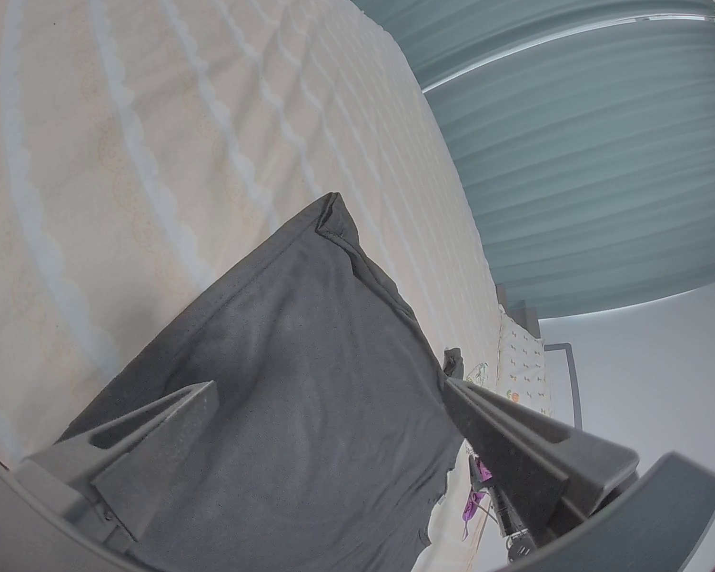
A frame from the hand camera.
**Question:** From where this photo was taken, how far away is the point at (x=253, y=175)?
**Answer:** 18.1 centimeters.

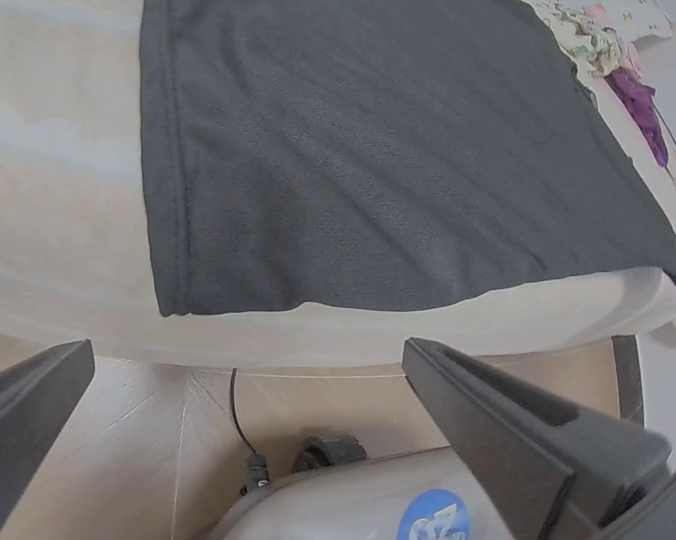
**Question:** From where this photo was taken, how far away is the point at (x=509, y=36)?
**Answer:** 34.7 centimeters.

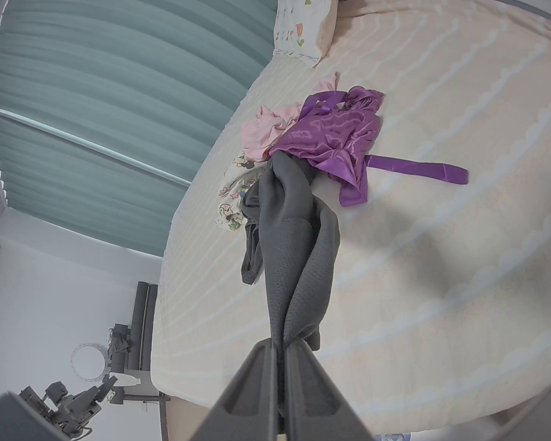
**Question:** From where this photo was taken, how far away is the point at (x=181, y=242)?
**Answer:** 110.8 centimeters.

